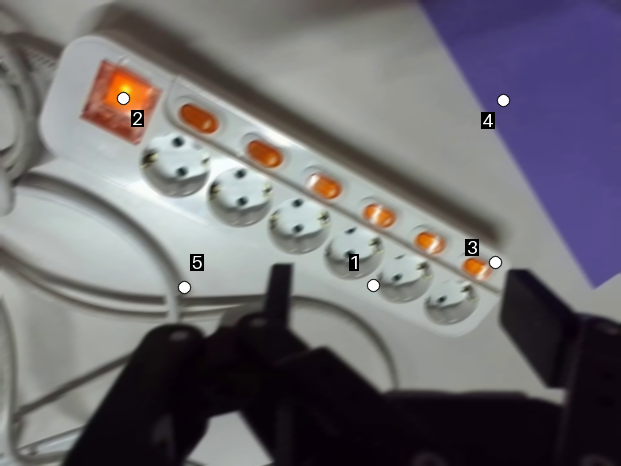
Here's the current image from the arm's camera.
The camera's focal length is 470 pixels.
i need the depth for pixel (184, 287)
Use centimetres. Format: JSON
{"value_cm": 36.2}

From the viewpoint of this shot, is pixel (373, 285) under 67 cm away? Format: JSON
{"value": true}

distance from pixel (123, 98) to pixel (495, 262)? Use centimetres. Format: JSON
{"value_cm": 26.1}

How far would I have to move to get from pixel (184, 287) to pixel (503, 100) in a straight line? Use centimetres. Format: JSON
{"value_cm": 26.4}

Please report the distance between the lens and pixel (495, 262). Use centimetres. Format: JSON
{"value_cm": 33.4}

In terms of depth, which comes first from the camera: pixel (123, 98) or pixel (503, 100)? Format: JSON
{"value": "pixel (123, 98)"}

